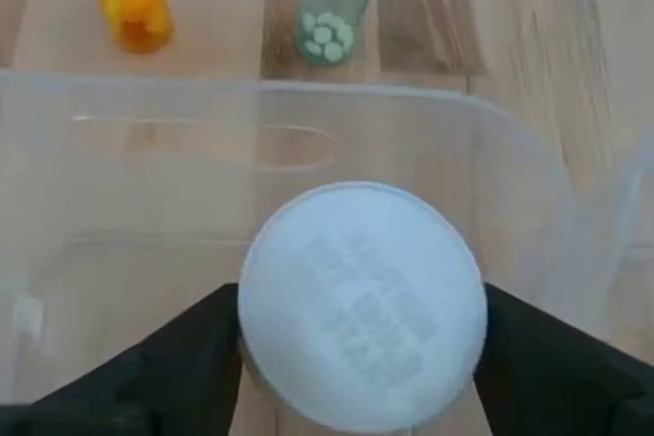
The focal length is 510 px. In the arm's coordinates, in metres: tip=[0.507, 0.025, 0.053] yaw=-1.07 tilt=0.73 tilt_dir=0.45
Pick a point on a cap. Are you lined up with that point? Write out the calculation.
Cap: at (359, 308)
Where the gripper would land if lowered vertically: (340, 297)
Offset right in the picture: about 0.000 m
Offset up in the picture: about -0.007 m
Picture right, in the arm's axes = (cos(yaw), sin(yaw)) = (cos(-1.07), sin(-1.07)) = (0.480, -0.877)
Picture up, in the arm's axes = (-sin(yaw), cos(yaw)) = (0.877, 0.480)
Move = offset right * picture right + offset up * picture up = 0.000 * (0.480, -0.877) + (-0.007) * (0.877, 0.480) = (-0.006, -0.003) m
Goal = tip + move = (0.507, 0.025) + (-0.006, -0.003) = (0.501, 0.022) m
Length of the move = sqrt((-0.006)^2 + (-0.003)^2) = 0.007 m
Lined up (within 0.02 m)? 0.007 < 0.02, so yes
